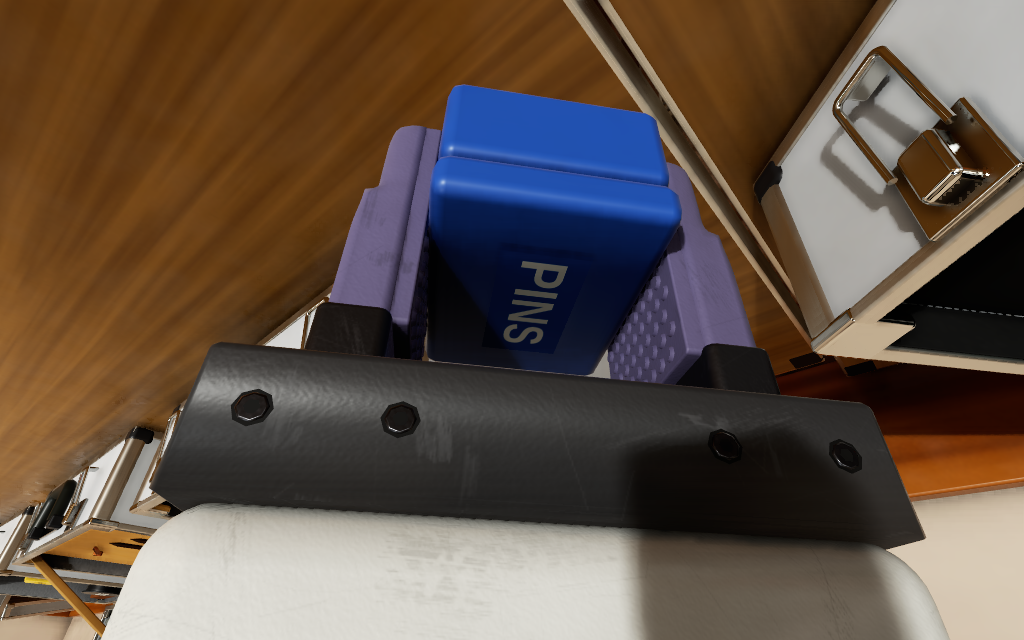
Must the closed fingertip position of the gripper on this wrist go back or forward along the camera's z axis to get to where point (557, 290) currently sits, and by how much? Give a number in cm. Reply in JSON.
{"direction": "back", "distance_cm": 2.3}

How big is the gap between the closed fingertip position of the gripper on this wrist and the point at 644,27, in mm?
156

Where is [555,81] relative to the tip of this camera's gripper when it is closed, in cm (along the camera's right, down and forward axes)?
(1.7, -9.0, 12.3)

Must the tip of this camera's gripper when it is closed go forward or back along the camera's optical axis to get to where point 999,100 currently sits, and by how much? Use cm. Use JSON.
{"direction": "forward", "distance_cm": 3.4}

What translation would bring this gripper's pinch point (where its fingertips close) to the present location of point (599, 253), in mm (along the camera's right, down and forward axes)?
(12, 16, -32)

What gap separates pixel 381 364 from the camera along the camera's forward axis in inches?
2.64

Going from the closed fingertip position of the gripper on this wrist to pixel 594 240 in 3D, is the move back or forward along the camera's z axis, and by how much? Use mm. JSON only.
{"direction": "back", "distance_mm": 35}

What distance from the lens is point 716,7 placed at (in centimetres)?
22.2

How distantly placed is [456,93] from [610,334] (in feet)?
0.205

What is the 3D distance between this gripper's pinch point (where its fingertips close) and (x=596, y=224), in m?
0.041

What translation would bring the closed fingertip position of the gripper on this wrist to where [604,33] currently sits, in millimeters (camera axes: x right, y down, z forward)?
(40, -109, 114)

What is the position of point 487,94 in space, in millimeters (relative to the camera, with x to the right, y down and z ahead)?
(-5, -45, 102)

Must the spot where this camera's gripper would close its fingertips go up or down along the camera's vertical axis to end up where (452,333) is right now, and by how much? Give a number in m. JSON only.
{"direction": "down", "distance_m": 0.032}

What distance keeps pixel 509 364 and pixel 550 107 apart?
0.063 metres

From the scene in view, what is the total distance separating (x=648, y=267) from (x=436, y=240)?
0.042 meters

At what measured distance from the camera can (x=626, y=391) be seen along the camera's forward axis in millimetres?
71

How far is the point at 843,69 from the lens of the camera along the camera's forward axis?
0.762ft

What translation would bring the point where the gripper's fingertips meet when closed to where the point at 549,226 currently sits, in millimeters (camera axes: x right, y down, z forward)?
(2, 12, -37)

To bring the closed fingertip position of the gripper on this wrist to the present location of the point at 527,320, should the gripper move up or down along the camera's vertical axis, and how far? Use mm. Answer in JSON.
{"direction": "down", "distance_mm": 29}

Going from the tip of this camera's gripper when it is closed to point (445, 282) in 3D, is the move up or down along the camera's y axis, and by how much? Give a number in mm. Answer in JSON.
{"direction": "down", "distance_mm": 21}
